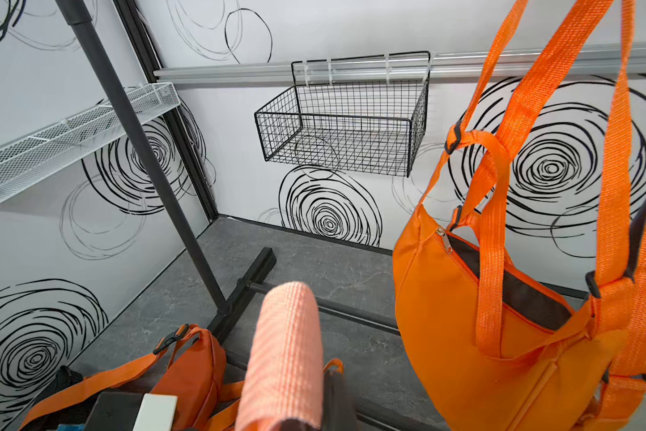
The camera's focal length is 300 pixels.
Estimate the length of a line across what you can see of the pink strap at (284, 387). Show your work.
Real size ≈ 2.2 cm
Opposite edges: (244, 380), (322, 394)
Apparent size = sqrt((322 - 244)^2 + (394 - 380)^2) = 79 px
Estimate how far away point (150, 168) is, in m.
0.450
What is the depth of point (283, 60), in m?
0.638
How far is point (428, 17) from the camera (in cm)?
48.4
